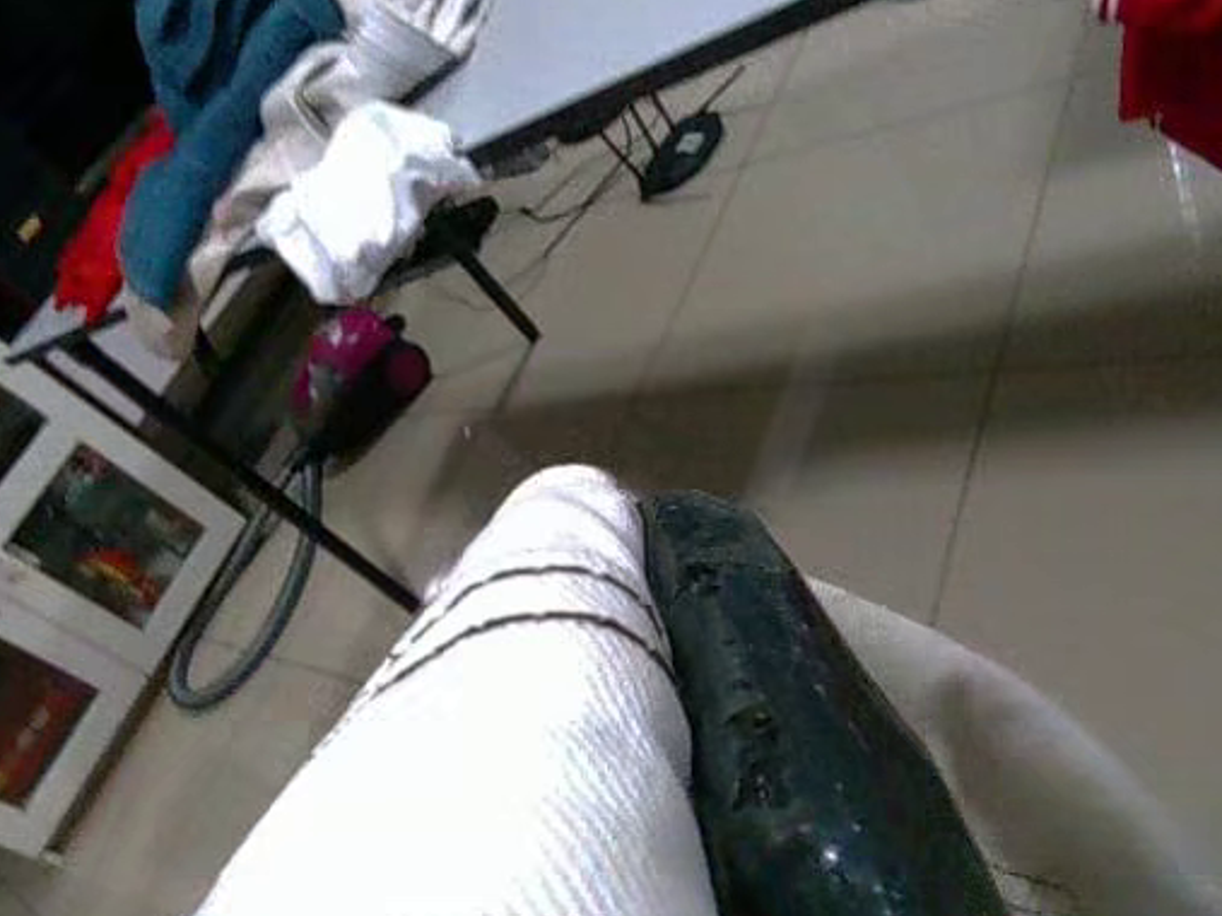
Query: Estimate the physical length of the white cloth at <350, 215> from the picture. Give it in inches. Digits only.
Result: 5.7
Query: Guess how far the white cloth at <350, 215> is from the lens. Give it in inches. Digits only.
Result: 25.8
